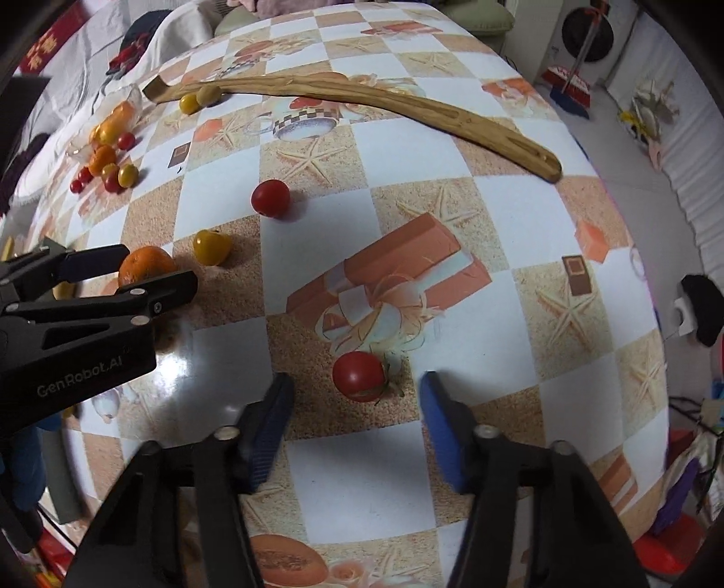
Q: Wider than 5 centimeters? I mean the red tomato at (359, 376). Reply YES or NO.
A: NO
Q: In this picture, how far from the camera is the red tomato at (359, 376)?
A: 10.9 centimeters
